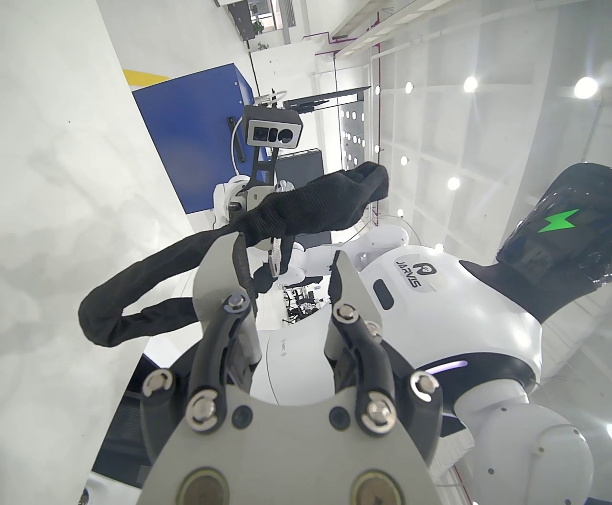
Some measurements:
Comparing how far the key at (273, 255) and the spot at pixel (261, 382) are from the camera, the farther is the spot at pixel (261, 382).
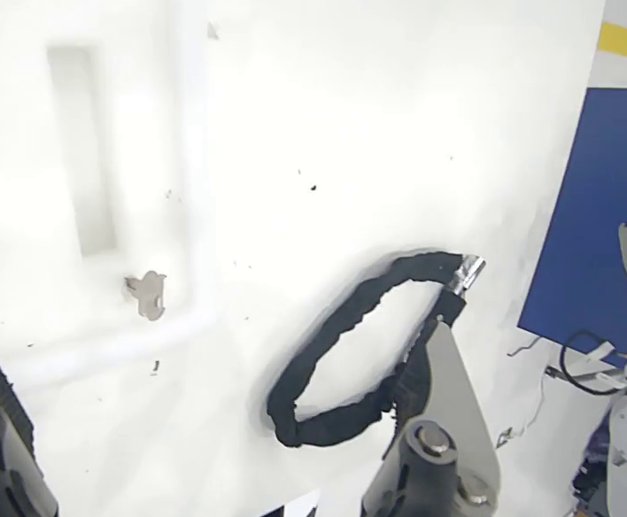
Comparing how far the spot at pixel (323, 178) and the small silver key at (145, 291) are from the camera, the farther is the spot at pixel (323, 178).
